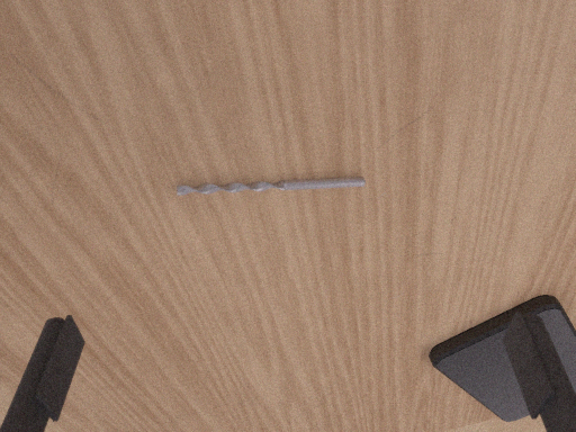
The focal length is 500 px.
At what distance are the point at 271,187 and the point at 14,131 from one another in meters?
0.07

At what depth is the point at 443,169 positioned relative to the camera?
0.17 meters

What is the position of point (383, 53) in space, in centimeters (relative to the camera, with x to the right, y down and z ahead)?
(2.6, -4.4, 13.7)

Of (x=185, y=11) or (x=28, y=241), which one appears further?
(x=28, y=241)

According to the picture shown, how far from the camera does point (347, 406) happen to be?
11.96 inches

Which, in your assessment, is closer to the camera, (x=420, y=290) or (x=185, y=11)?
(x=185, y=11)

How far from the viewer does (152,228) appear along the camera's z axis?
6.59 inches

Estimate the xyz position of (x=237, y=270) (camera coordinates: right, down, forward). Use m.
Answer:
(-0.019, 0.021, 0.191)

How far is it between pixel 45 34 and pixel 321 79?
0.07 metres

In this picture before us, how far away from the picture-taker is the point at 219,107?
13.9 cm

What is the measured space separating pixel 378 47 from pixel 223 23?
4.2 cm

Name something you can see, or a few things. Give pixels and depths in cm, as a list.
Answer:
- phone [489,361]: 27.6 cm

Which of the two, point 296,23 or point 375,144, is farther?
point 375,144

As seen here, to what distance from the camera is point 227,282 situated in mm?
196

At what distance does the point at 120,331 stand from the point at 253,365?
71mm

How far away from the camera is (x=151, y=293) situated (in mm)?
191

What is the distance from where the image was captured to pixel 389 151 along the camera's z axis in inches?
6.40

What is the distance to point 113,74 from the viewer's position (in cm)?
12.7
